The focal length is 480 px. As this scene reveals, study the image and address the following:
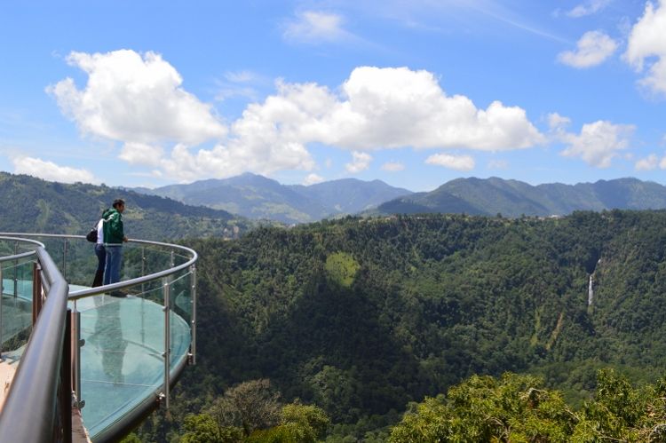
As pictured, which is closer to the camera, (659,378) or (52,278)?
(52,278)

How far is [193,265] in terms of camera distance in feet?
21.0

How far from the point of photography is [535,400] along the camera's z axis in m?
19.0

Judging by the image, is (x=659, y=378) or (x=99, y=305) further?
(x=659, y=378)

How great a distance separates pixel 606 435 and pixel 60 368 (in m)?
13.1

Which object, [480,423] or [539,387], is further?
[539,387]

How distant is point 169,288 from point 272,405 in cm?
4476

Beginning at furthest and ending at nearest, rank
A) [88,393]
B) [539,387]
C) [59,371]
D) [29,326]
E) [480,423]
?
[539,387] → [480,423] → [29,326] → [88,393] → [59,371]

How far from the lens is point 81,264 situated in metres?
9.41

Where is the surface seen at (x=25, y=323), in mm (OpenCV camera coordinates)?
(-2976, 988, 4684)

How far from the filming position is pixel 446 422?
16.7 metres

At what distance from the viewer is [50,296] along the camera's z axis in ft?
6.73

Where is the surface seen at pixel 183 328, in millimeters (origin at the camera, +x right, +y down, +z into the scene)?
(-1787, 1283, 5781)

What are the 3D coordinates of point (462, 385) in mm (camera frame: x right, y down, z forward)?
(5529, 7030, 20719)

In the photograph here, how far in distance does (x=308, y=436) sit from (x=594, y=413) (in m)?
28.2

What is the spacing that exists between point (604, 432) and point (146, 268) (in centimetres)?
1108

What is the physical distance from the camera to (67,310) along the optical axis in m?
1.95

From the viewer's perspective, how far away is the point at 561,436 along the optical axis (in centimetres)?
1208

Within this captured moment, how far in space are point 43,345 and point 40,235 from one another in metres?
9.96

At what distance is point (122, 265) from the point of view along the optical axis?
27.5 ft

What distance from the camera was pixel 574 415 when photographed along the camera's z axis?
1477cm

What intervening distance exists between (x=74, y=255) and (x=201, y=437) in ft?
86.7

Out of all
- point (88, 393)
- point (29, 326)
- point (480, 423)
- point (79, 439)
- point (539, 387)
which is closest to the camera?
point (79, 439)
